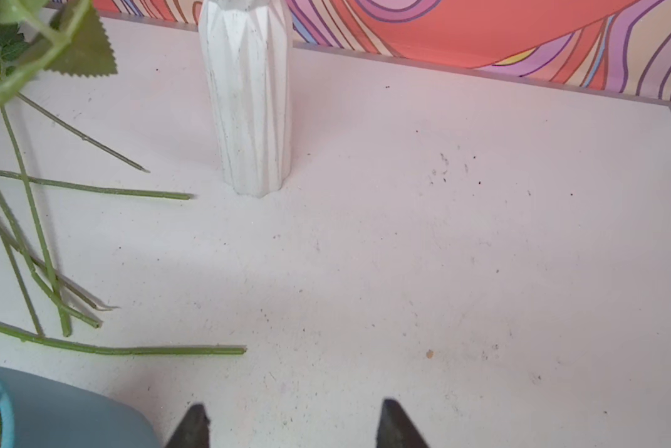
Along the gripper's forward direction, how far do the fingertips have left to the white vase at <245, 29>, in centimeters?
~28.8 cm
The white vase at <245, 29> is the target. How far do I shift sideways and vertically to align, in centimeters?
Left 3.8 cm and up 4.1 cm
